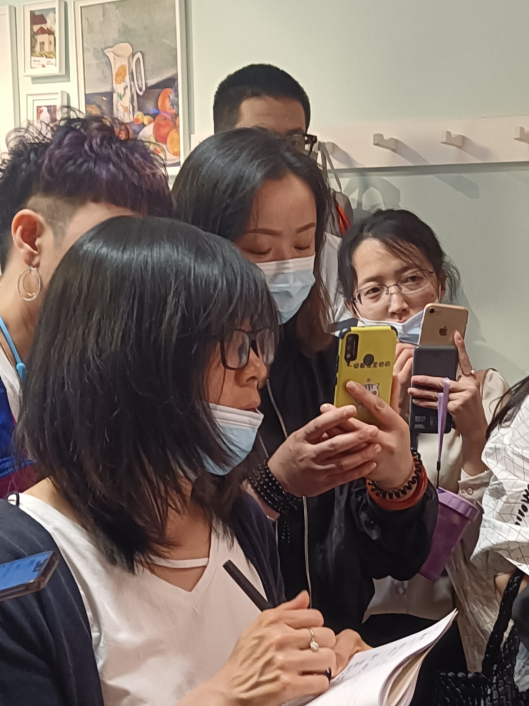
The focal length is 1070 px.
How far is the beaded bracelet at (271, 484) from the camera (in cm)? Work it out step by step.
Edge pixels: (256, 468), (293, 510)
True size across the view ≈ 7.5 cm
Size in pixels = √((293 − 256)² + (510 − 468)²) = 56 px
Distance from the camera = focal length × true size ÷ size in pixels = 1070 × 7.5 ÷ 56 = 143.3 cm
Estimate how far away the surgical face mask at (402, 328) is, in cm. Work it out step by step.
Edge pixels: (358, 323), (423, 315)
True size across the view ≈ 10.2 cm
Size in pixels = √((423 − 358)² + (323 − 315)²) = 65 px
Distance from the camera = focal length × true size ÷ size in pixels = 1070 × 10.2 ÷ 65 = 167.9 cm
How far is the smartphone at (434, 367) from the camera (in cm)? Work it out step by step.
Edge pixels: (437, 346), (430, 433)
True size across the view ≈ 13.0 cm
Size in pixels = √((437 − 430)² + (433 − 346)²) = 87 px
Distance from the camera = focal length × true size ÷ size in pixels = 1070 × 13.0 ÷ 87 = 159.9 cm
